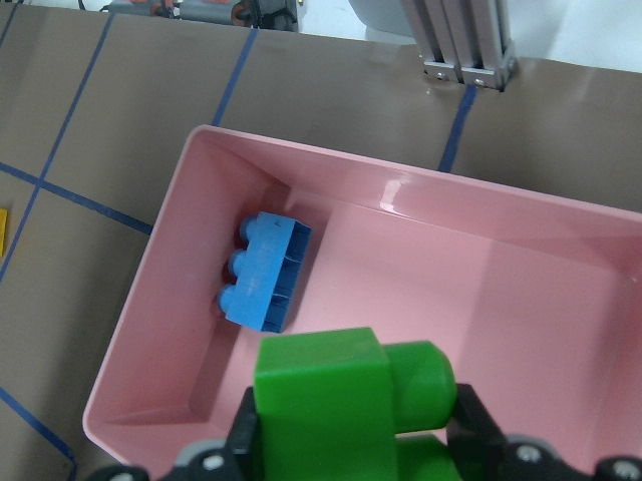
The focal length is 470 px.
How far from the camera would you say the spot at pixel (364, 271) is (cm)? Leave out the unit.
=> 38
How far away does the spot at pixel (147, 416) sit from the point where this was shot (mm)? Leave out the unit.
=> 378
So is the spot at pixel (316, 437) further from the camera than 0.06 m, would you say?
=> Yes.
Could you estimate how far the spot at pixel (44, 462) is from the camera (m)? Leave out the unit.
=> 0.49
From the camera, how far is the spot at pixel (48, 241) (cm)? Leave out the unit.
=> 56
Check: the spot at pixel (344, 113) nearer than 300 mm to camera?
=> No.
